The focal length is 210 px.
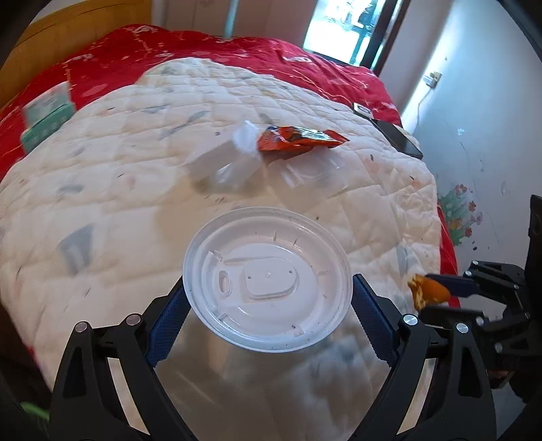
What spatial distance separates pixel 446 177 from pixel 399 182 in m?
0.842

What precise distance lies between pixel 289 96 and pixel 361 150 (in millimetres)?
255

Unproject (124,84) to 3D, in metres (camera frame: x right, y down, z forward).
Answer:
(-0.409, -0.371, 0.373)

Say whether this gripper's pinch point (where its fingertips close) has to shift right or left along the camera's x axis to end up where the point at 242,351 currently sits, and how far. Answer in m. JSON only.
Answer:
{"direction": "left", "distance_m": 0.019}

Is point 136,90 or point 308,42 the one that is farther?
point 308,42

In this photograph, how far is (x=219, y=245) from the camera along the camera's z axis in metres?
0.120

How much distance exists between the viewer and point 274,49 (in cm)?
88.8

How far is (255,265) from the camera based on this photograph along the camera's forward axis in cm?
11.9

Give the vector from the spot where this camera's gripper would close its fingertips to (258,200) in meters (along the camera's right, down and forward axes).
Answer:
(-0.014, -0.054, 0.078)

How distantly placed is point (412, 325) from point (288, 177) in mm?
183

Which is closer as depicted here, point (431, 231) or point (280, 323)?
point (280, 323)

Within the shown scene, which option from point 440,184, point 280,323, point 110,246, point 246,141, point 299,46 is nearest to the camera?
point 280,323

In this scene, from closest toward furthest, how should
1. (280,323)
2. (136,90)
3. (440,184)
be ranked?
(280,323) → (136,90) → (440,184)

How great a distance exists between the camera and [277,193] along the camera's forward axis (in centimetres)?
21.7

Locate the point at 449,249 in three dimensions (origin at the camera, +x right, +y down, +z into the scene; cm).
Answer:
(24.9, 4.3, 21.5)

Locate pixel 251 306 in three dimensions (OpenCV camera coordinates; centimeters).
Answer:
(-1.1, 4.6, 10.3)

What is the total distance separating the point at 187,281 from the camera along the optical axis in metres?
0.098

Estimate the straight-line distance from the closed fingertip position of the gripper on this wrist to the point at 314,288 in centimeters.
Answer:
2.9

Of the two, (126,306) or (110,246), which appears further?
(110,246)

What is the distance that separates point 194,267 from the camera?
106 millimetres

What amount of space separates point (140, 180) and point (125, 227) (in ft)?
0.216

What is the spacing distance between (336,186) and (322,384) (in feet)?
0.642

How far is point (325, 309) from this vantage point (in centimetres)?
10.4

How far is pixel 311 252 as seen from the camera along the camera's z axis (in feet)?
0.424

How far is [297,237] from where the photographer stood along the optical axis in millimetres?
134

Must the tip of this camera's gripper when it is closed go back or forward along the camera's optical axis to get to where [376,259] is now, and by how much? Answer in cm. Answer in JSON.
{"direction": "forward", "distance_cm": 6.0}

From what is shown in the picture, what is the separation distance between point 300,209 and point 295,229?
0.075m
